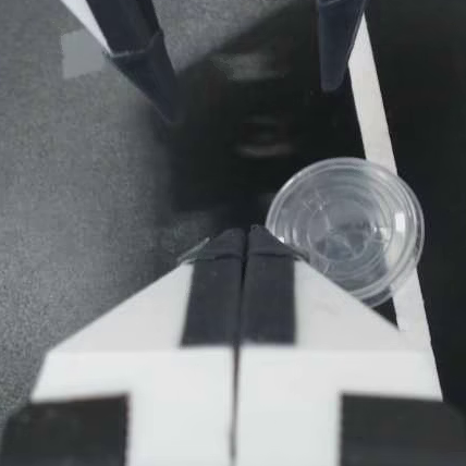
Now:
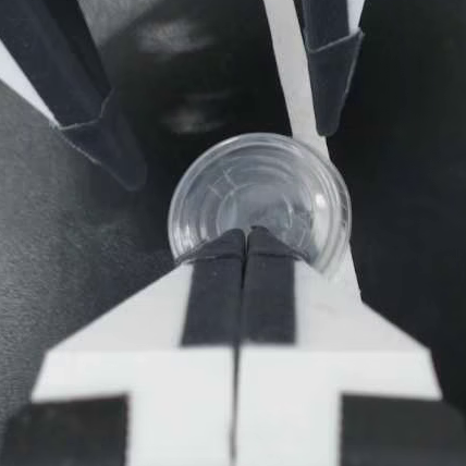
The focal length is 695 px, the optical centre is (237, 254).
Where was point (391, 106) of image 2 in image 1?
[455, 143]
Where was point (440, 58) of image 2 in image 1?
out of view
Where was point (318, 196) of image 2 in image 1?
[397, 215]
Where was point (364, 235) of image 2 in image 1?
[428, 253]
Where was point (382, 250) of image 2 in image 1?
[444, 267]
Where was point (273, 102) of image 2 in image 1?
[351, 135]
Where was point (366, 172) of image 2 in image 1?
[431, 199]
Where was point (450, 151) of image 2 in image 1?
out of view
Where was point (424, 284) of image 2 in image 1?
out of view
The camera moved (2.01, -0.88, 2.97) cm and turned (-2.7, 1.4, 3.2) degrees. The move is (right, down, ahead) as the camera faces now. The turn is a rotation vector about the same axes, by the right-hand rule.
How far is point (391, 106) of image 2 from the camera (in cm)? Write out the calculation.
Match in image 1: (455, 143)
Lens distortion: small
With the camera's turn undone = (455, 143) rotated by (2.7, -1.4, -3.2) degrees = (431, 98)
Shift in x = 431 - 391 = 40 px
Pixels from centre = 431 - 237 = 194 px
Depth = (focal length * move right - pixels from centre * move ahead) / shift = (695 * 2.01 - 194 * 2.97) / 40 = (1396.95 - 576.18) / 40 = 820.77 / 40 = 20.5 cm
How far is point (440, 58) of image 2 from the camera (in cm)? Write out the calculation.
Match in image 1: out of view, so can't triangulate
Depth by eye ~ 20.4 cm
